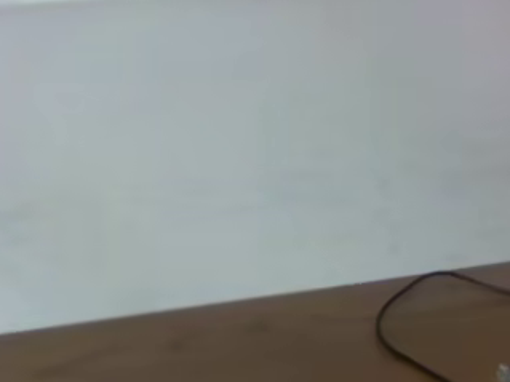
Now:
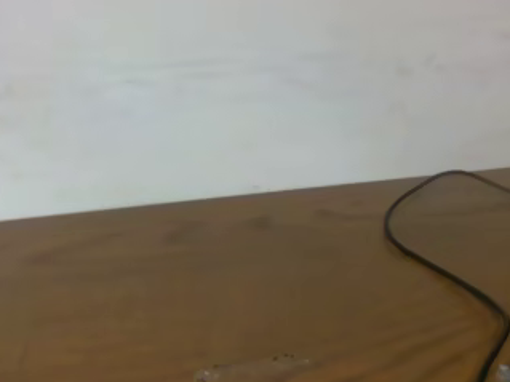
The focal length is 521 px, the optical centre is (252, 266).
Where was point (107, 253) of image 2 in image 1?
[110, 363]
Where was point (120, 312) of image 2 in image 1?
out of view
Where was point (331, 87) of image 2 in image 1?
[319, 198]
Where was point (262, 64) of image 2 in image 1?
[254, 181]
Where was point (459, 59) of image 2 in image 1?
[435, 170]
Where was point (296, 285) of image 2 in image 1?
out of view
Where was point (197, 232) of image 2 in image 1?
[197, 339]
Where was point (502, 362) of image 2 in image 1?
out of view
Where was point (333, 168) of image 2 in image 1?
[325, 271]
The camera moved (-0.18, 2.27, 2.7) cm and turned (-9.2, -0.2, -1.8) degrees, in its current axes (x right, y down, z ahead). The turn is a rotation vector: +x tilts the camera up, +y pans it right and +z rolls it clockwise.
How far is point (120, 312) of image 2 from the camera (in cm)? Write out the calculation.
Same point in image 1: out of view, so can't triangulate
Depth ~ 43.2 cm
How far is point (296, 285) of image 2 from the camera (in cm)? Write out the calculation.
Same point in image 1: out of view, so can't triangulate
Depth ~ 45.3 cm
